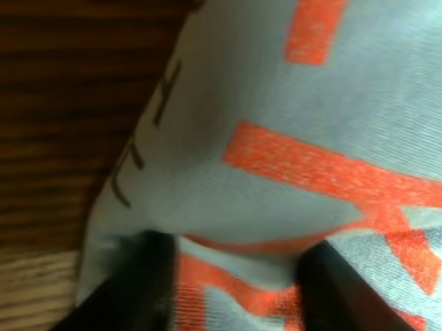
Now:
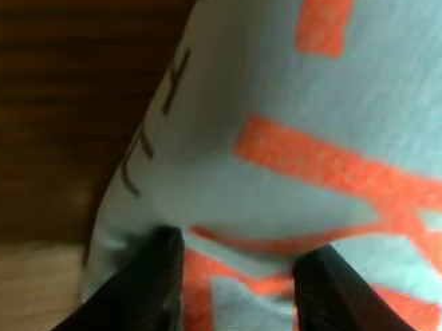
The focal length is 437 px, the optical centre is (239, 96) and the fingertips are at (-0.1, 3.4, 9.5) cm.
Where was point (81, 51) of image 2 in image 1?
[72, 87]
